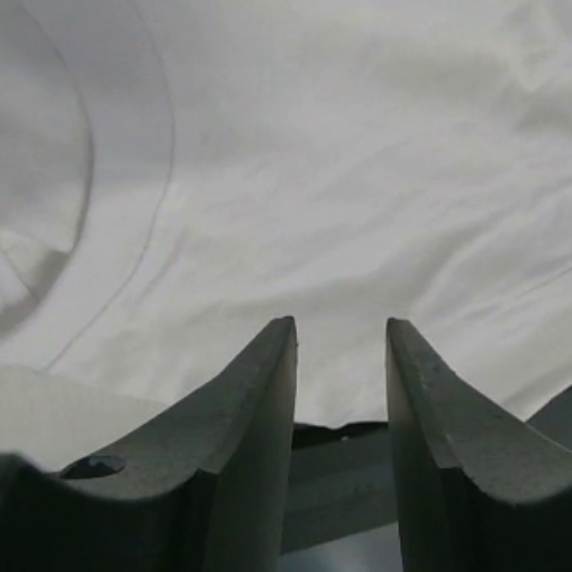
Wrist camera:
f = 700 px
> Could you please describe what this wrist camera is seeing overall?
A white, slightly wrinkled piece of fabric fills most of the view, with a curved, stitched band at the left that looks like a neckline. Two dark gripper fingers reach in from the bottom edge with a gap between them. A darker surface shows below the fabric's edge.
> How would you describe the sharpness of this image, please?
Somewhat soft and grainy
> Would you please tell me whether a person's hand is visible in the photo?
No, none is visible.
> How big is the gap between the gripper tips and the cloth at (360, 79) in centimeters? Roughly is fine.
7 cm
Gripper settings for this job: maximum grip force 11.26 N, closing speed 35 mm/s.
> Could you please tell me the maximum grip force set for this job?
11.26 N
